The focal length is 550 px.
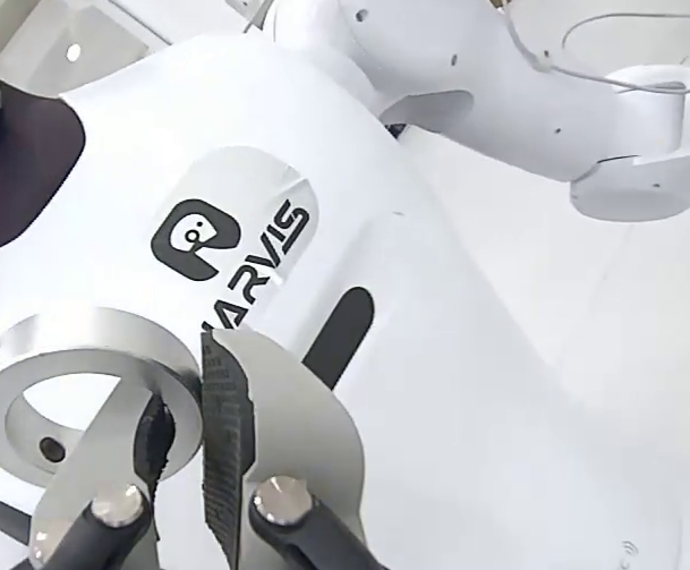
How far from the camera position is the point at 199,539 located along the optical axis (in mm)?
223

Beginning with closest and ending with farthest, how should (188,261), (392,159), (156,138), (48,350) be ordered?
1. (48,350)
2. (188,261)
3. (156,138)
4. (392,159)

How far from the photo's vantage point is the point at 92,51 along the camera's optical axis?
15.592 feet

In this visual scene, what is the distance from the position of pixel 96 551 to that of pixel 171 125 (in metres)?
0.21

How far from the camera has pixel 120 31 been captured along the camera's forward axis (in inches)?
185.96

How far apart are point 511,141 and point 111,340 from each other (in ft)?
1.36

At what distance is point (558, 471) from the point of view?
0.32m

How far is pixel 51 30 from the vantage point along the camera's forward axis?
4.58 meters

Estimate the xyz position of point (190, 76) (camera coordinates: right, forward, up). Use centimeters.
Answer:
(-7.8, 27.4, 10.3)

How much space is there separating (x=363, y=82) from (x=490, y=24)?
9.7 cm

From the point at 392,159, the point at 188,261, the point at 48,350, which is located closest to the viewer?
the point at 48,350

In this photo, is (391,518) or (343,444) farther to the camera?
(391,518)

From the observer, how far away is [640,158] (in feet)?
1.58

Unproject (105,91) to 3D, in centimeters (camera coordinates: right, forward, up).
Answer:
(-12.7, 28.3, 10.3)

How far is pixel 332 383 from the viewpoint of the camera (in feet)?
0.80

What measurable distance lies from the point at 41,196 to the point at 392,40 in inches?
8.95

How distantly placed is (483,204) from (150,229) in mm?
2869

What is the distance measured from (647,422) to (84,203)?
150.0 centimetres

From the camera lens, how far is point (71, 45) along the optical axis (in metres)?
4.70

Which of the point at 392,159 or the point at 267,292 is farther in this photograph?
the point at 392,159

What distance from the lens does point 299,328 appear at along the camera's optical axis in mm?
223

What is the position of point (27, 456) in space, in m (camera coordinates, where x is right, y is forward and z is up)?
(-0.073, 0.110, -0.038)

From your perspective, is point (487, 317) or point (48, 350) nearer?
point (48, 350)
